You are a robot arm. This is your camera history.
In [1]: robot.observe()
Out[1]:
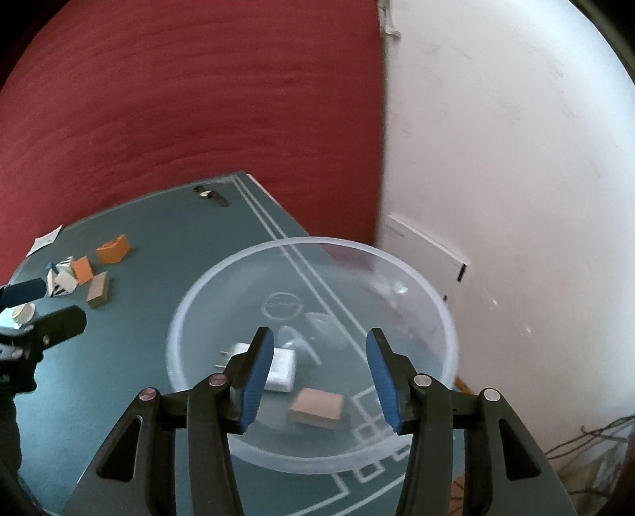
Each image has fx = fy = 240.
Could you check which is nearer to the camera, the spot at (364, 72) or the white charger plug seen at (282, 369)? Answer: The white charger plug seen at (282, 369)
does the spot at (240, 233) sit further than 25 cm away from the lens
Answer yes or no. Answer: Yes
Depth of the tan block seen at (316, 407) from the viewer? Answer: 14.3 cm
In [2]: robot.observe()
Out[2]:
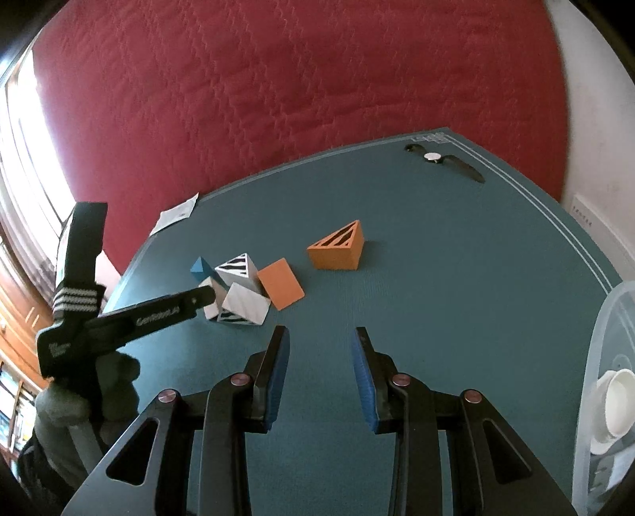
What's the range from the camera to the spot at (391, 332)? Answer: 17.3 cm
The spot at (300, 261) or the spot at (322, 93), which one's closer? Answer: The spot at (300, 261)
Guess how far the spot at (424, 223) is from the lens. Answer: 24.6 cm
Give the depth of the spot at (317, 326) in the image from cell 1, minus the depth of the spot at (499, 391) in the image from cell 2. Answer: 10.6 cm
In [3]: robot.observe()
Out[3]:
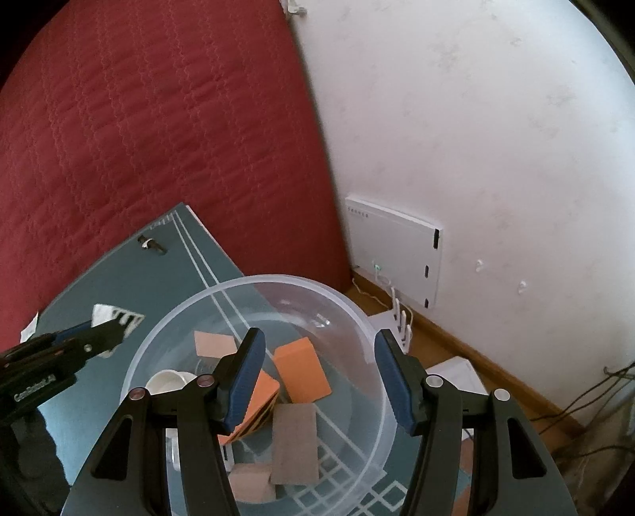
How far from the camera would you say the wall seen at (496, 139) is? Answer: 35.1 cm
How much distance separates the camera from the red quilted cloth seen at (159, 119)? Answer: 45.3 cm
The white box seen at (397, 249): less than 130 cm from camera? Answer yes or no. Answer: Yes
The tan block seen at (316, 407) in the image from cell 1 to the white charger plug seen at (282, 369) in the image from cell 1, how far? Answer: 3.5 cm
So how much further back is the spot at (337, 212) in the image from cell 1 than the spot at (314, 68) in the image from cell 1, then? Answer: 33.3 cm
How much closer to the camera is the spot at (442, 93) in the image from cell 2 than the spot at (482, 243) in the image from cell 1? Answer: 19.6 cm
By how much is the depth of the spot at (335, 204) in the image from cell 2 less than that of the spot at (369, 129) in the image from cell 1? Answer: 44.8 cm
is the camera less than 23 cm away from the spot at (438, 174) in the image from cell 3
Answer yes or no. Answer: No
